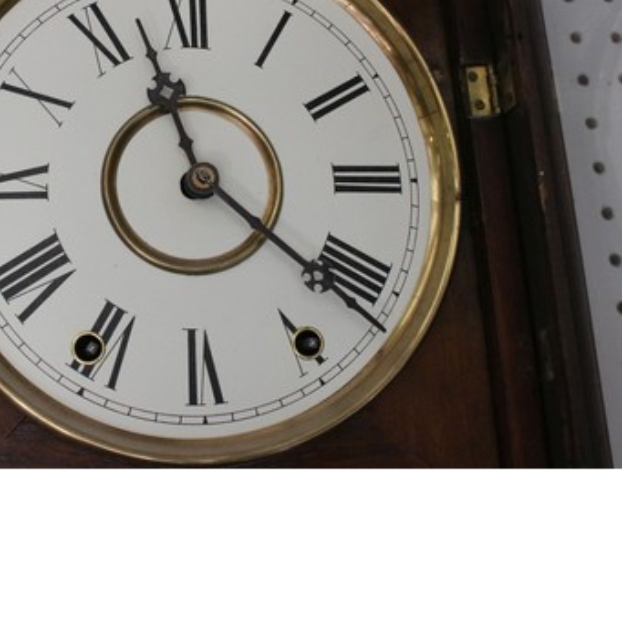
1. Could you estimate how far the brass bezel is from the camera?
Around 0.660 meters.
2. How far is the clock dial at <185, 192> from where the picture was taken?
Around 0.628 meters.
3. Let me check the distance from the brass ring at <166, 256> to the clock hand at <309, 269>.
Around 0.051 meters.
4. What's the z-distance of the brass ring at <166, 256> from the camera?
Around 0.621 meters.
5. depth of the inner circle on dial at <165, 199>
Around 0.627 meters.
6. Say how far the inner circle on dial at <165, 199> is from the clock dial at <185, 192>.
Around 0.008 meters.
7. Please report the distance between the lens and the clock hand at <309, 269>.
Around 0.620 meters.
